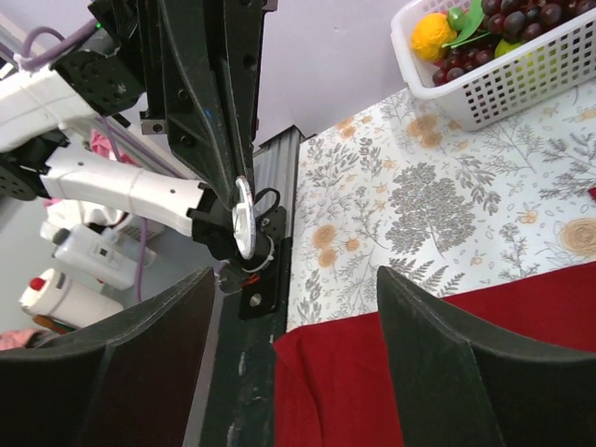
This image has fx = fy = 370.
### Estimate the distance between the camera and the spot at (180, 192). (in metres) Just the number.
0.480

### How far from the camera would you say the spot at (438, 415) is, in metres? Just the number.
0.082

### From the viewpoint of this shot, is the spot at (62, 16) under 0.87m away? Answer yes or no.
Yes

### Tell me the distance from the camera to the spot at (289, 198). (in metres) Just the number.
0.638

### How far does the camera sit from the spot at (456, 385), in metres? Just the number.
0.073

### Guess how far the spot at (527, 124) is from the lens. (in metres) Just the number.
0.433

